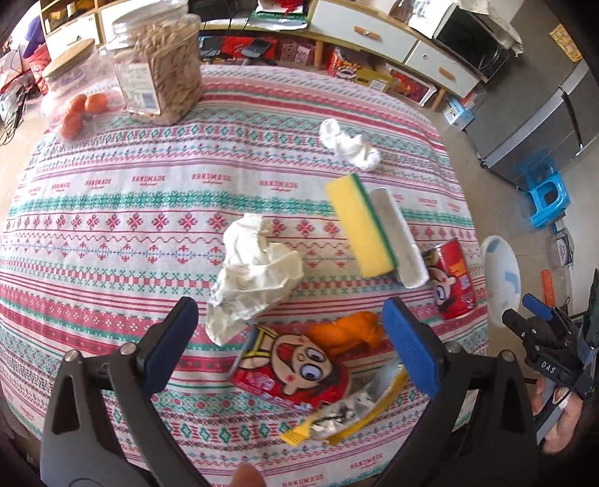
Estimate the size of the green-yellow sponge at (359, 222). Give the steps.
Physical size ≈ 8.3 cm
Edge pixels: (340, 177), (382, 274)
Size in pixels = sqrt((382 - 340)^2 + (274 - 177)^2) = 106 px
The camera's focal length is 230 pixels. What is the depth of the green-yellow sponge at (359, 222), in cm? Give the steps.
Distance = focal length * physical size / size in pixels = 230 * 8.3 / 106 = 18.0 cm
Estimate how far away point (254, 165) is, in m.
0.233
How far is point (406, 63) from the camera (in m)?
0.745
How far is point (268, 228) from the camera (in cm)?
21.3
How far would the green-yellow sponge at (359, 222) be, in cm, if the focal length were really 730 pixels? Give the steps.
Distance = focal length * physical size / size in pixels = 730 * 8.3 / 106 = 57.2 cm
